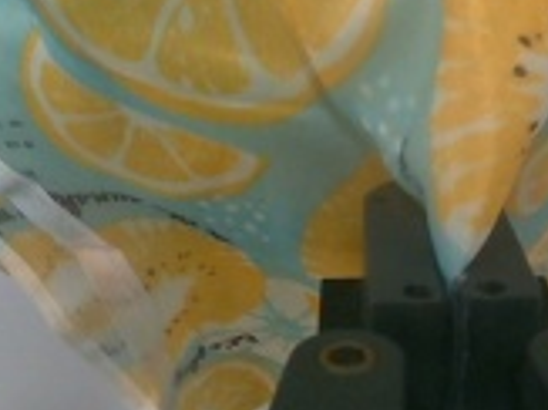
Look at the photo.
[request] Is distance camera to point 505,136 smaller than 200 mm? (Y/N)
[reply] Y
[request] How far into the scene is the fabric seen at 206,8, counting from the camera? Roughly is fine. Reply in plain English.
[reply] Looking through the camera, the fabric seen at 206,8 is about 105 mm away.
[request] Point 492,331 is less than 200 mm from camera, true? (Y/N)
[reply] Y
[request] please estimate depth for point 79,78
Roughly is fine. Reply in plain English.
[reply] In camera coordinates, point 79,78 has a depth of 119 mm.
